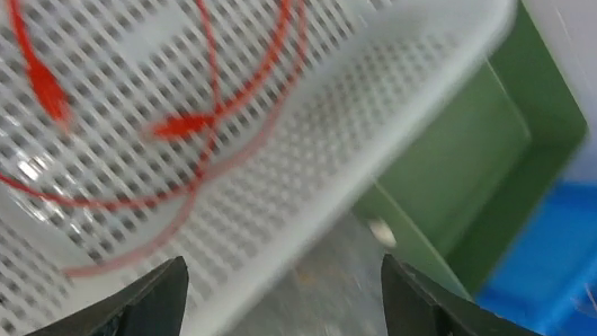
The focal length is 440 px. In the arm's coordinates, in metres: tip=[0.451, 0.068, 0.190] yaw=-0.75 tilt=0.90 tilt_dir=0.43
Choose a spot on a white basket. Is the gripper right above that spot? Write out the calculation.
White basket: pixel (408, 14)
Going straight down, the gripper lands at: (192, 230)
Gap right in the image ≈ 0.151 m
Gap up in the image ≈ 0.147 m
Image right, in the arm's axes = (cos(yaw), sin(yaw)) = (cos(-0.75), sin(-0.75)) = (0.732, -0.682)
Image up, in the arm's axes = (-sin(yaw), cos(yaw)) = (0.682, 0.732)
Move = gap right × image right + gap up × image up = 0.151 × (0.732, -0.682) + 0.147 × (0.682, 0.732) = (0.211, 0.005) m
New position = tip + move = (0.451, 0.068) + (0.211, 0.005) = (0.662, 0.073) m
Length of the move = √(0.211² + 0.005²) = 0.211 m
Lined up (within 0.02 m)? 0.211 ≥ 0.02, so no
